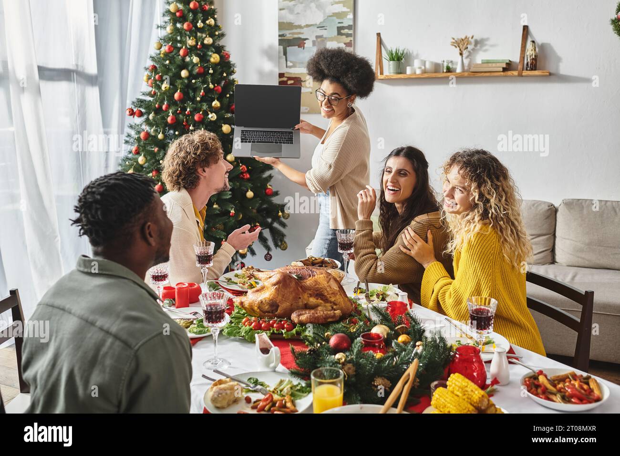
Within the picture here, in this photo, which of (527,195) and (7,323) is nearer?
(7,323)

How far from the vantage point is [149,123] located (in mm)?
3629

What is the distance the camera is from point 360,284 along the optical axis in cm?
225

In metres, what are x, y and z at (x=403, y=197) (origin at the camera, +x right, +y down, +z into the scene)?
(0.45, -0.15, 2.48)

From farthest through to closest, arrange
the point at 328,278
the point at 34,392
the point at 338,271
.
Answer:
1. the point at 338,271
2. the point at 328,278
3. the point at 34,392

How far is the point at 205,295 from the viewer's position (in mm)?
1482

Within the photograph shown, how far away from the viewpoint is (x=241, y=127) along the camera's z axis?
3.71 m

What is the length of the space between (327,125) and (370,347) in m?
3.43

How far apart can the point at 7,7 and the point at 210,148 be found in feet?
5.38

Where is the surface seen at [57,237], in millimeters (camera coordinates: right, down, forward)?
(-1644, 64, 3379)

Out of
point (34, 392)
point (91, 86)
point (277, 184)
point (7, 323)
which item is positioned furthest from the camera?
point (277, 184)

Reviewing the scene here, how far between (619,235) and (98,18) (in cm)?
397

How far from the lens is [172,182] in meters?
2.41

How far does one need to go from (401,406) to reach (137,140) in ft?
10.1

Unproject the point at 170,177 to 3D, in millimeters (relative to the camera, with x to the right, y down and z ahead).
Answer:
(-649, -236, 2410)

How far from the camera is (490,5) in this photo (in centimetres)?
394

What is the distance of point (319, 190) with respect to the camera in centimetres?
314

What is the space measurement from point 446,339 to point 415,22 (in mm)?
3289

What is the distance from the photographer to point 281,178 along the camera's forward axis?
4734 mm

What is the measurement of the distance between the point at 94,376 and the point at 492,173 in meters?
1.57

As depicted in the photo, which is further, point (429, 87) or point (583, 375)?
point (429, 87)

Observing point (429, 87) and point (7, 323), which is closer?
point (7, 323)

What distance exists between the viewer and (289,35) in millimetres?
4551
